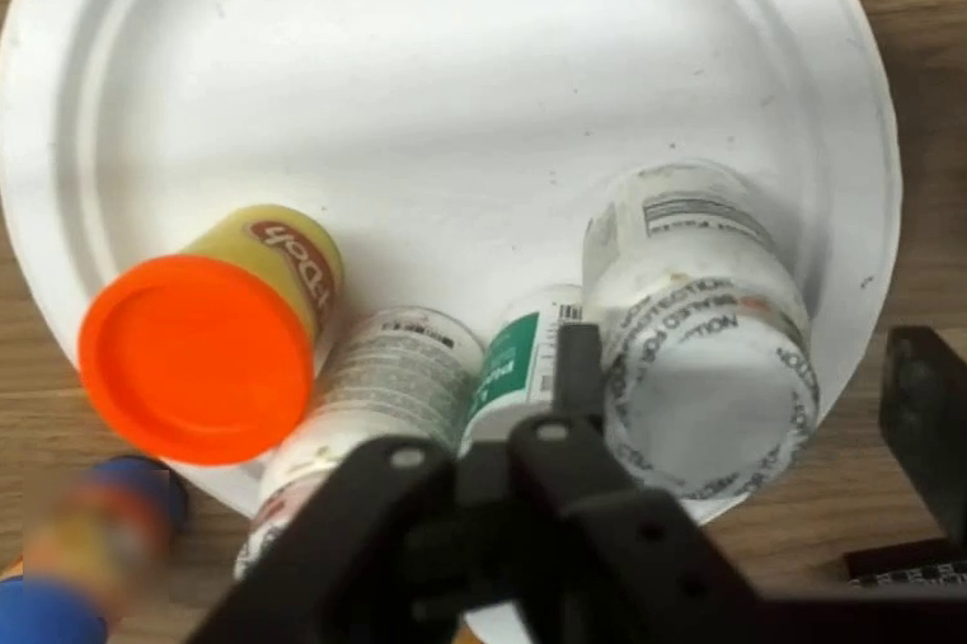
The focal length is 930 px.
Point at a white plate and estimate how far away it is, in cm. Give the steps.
Location: (446, 19)
Edges: (0, 47), (890, 108)
Size in pixels = √((890 − 0)² + (108 − 47)²) = 892 px
Actual size ≈ 20.3 cm
Depth = focal length × actual size / size in pixels = 930 × 20.3 / 892 = 21.2 cm
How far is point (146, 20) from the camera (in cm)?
22.2
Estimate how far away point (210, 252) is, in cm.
21.0
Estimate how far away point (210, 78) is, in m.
0.233
